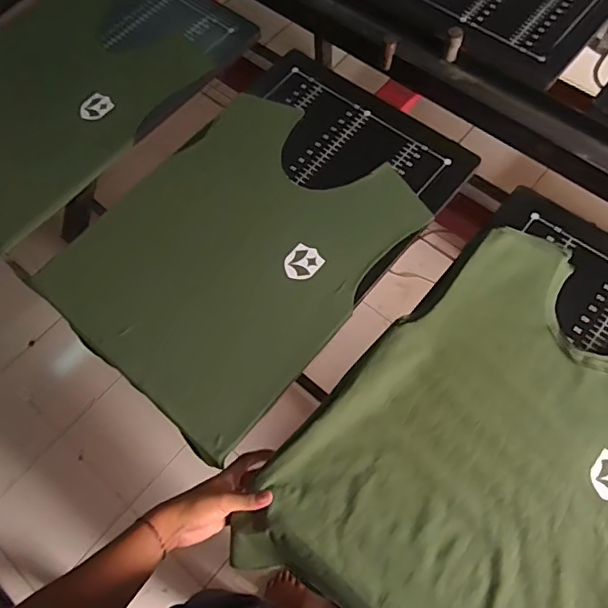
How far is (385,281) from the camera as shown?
1.731m

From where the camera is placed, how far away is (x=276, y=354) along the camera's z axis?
2.306 feet

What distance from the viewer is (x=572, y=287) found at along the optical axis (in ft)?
2.351

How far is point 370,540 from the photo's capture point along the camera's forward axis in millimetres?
588

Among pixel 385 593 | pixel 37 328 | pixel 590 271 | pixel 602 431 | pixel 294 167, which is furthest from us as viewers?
pixel 37 328

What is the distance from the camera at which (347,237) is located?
30.22 inches

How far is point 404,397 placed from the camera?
2.134ft

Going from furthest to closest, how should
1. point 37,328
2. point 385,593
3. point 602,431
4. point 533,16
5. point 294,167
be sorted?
point 37,328, point 533,16, point 294,167, point 602,431, point 385,593

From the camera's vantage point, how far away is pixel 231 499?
0.604 m

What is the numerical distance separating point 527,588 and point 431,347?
0.948ft

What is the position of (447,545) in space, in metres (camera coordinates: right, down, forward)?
(0.164, 0.277, 0.581)

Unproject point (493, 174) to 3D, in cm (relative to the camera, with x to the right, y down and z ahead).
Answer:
(72.2, -49.4, 193.0)

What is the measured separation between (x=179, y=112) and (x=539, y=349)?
2.349 ft

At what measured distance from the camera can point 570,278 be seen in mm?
722

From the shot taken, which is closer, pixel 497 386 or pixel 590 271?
pixel 497 386

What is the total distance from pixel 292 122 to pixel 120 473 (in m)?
1.271

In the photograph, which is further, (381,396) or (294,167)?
(294,167)

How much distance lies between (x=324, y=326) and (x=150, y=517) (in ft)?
1.055

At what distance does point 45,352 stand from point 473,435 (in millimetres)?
1675

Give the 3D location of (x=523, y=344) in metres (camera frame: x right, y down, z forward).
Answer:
(0.283, 0.052, 0.655)

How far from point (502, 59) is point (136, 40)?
696 mm

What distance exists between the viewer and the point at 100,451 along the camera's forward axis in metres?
1.625

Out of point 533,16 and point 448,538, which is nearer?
point 448,538
